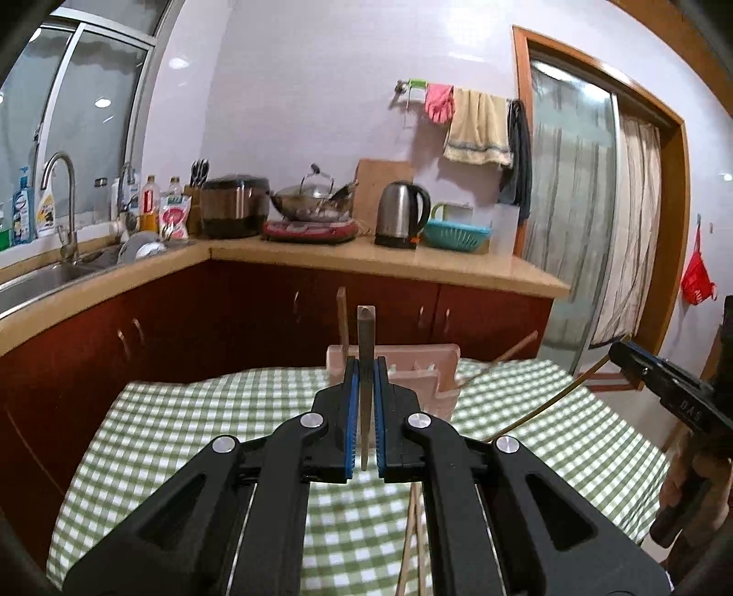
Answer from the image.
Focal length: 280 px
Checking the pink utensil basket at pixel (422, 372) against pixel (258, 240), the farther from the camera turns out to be pixel (258, 240).
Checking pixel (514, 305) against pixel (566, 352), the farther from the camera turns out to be pixel (566, 352).
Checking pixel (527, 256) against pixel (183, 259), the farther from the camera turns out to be pixel (527, 256).
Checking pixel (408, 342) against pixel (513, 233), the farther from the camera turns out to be pixel (513, 233).
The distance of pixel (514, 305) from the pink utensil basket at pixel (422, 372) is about 54.3 cm.
